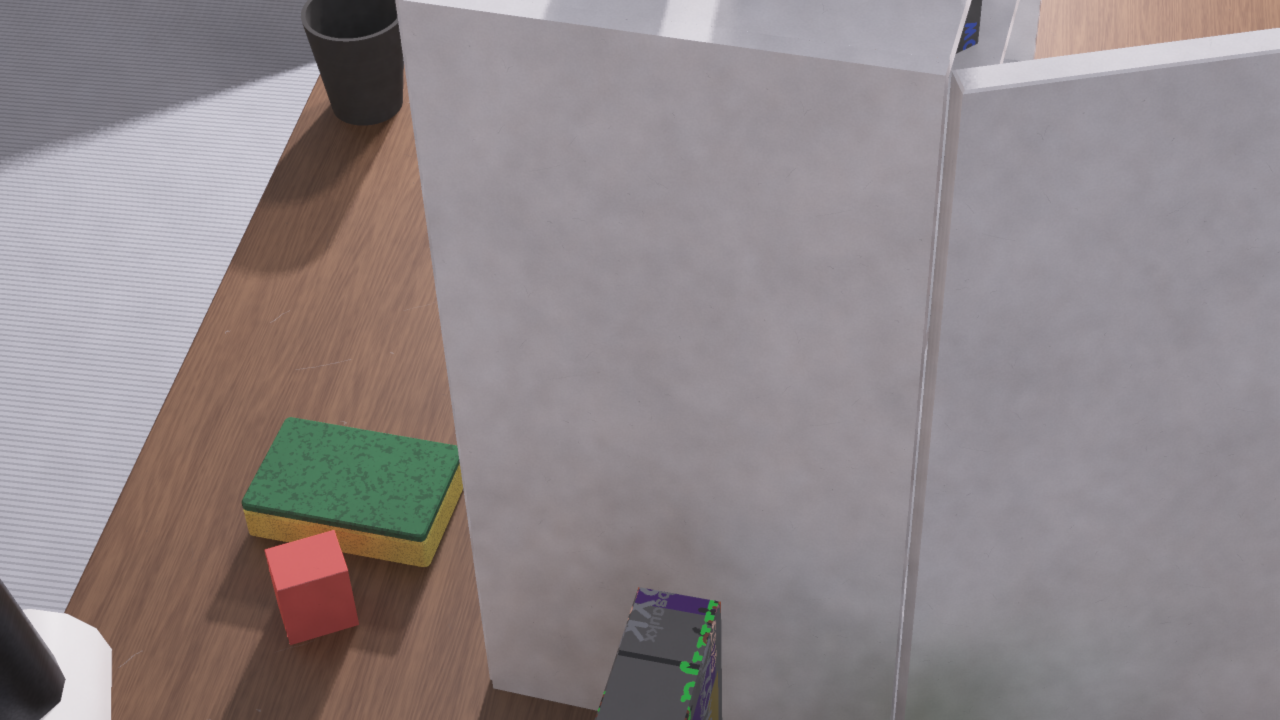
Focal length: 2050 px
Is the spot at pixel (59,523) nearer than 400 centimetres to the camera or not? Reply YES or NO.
YES
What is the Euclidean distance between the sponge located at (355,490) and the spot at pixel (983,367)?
43 centimetres
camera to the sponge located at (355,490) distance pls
112 centimetres
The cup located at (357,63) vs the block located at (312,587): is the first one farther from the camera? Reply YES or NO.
YES
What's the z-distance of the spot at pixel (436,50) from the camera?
77 centimetres
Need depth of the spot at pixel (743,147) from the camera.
76 centimetres
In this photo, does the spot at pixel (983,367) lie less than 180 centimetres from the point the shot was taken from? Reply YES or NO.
YES
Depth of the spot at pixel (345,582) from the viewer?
106 centimetres
